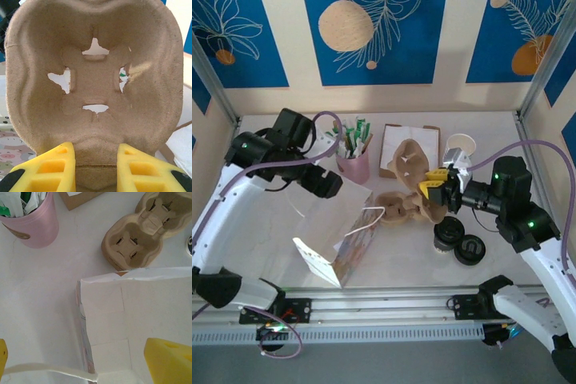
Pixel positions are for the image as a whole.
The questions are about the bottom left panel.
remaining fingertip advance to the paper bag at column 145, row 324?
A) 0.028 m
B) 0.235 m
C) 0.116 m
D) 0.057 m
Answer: B)
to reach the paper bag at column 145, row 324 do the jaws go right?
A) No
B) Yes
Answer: B)
